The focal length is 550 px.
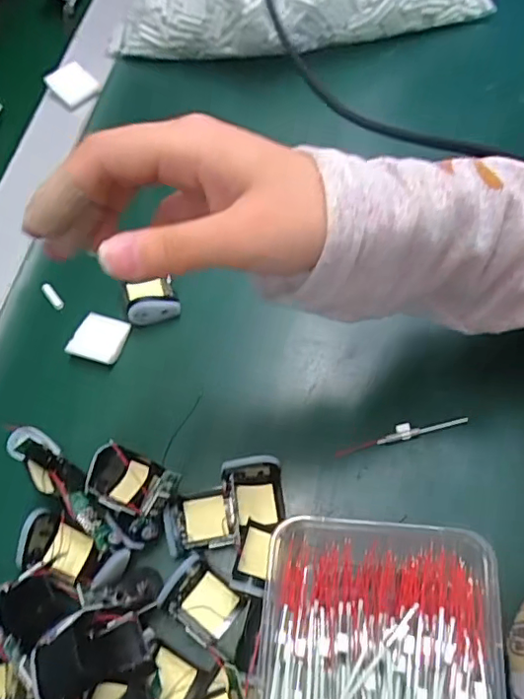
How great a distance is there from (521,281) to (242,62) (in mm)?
365

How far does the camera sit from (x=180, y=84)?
55.4 cm

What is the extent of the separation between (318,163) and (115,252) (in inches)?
3.26

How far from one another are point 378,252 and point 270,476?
166 mm

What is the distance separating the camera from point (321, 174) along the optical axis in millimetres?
215

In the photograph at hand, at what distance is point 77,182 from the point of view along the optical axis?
213mm

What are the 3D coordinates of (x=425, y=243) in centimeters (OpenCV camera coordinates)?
(6.8, -3.9, 23.6)

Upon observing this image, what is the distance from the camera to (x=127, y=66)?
21.45 inches

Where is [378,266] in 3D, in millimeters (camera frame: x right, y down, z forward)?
(48, -30, 234)

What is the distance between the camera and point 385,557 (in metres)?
0.276

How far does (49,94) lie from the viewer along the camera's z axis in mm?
519

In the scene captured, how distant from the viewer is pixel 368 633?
0.257 metres

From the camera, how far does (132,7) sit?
1.735 ft

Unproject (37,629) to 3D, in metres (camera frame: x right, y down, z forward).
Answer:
(-0.123, 0.157, 0.276)

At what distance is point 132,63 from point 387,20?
0.756 feet

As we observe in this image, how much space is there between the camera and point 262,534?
0.307 metres
